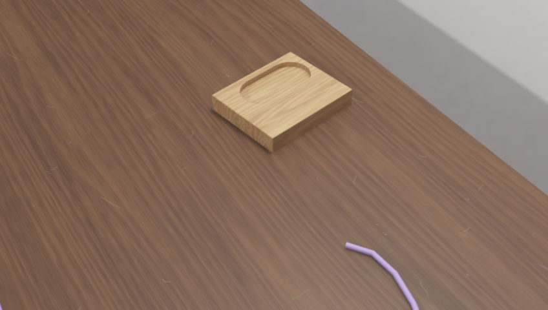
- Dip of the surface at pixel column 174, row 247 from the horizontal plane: 0°
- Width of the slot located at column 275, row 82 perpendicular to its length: 4 cm
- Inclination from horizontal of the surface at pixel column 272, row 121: 0°
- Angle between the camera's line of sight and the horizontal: 43°
